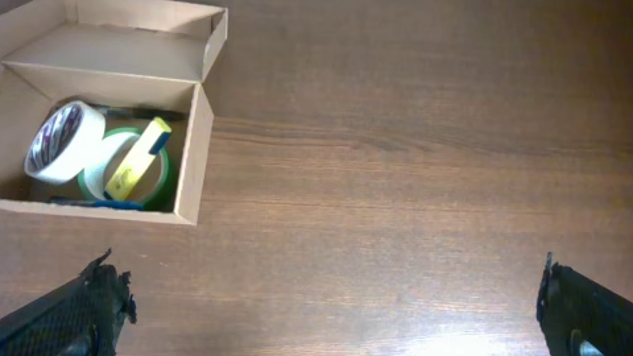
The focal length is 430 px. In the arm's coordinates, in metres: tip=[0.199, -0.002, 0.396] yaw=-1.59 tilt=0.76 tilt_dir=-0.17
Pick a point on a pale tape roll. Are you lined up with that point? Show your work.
Pale tape roll: at (67, 139)
Going straight down, the gripper lands at: (284, 276)
Error right in the image ≈ -0.218 m
Error up in the image ≈ 0.126 m
Image right, in the arm's axes = (cos(yaw), sin(yaw)) = (cos(-1.59), sin(-1.59)) = (-0.019, -1.000)
Image up, in the arm's axes = (-sin(yaw), cos(yaw)) = (1.000, -0.019)
Move = error right * image right + error up * image up = -0.218 * (-0.019, -1.000) + 0.126 * (1.000, -0.019) = (0.130, 0.216) m
Goal = tip + move = (0.199, -0.002) + (0.130, 0.216) = (0.329, 0.214) m
Distance to move = sqrt(0.130^2 + 0.216^2) = 0.252 m
Lined up (within 0.02 m)? 0.252 >= 0.02, so no
